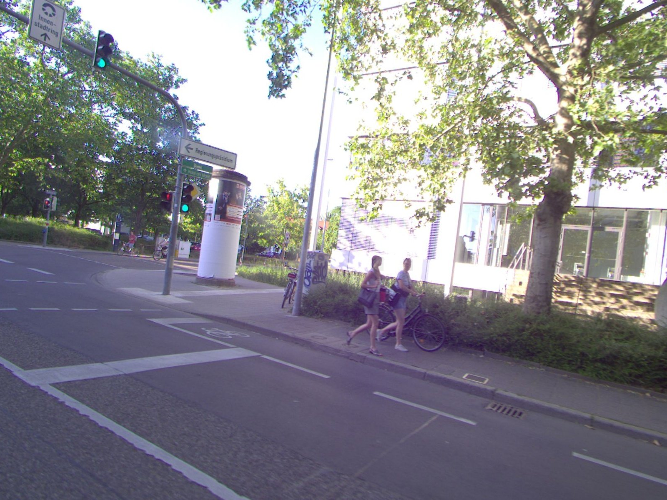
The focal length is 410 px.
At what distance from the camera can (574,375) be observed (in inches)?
277

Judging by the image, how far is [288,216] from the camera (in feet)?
169

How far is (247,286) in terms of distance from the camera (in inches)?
651

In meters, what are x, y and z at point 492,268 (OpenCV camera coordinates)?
(7.94, 0.92, 20.22)

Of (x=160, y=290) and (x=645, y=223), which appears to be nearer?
(x=160, y=290)

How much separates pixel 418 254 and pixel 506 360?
15078 mm

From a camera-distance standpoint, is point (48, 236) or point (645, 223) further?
point (48, 236)

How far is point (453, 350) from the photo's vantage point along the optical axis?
8261 millimetres

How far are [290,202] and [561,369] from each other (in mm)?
43310

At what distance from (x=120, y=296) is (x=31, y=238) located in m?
22.1

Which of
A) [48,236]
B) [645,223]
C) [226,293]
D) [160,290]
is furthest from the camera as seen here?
[48,236]

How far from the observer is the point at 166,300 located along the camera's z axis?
1107 cm

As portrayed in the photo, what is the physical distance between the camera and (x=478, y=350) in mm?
8059

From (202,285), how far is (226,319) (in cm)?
651

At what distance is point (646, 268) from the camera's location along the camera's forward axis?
20056 millimetres

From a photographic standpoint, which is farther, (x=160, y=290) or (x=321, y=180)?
(x=321, y=180)

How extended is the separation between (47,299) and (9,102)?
23865 mm

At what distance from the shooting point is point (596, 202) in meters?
18.0

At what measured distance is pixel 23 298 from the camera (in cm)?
852

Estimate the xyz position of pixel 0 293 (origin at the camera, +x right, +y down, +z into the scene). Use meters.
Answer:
(-6.85, 0.87, 8.75)

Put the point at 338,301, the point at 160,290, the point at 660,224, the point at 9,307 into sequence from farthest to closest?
the point at 660,224 > the point at 160,290 > the point at 338,301 > the point at 9,307

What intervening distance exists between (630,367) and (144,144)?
111 feet

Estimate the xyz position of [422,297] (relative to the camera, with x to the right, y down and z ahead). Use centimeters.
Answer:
(175, 91, 805)
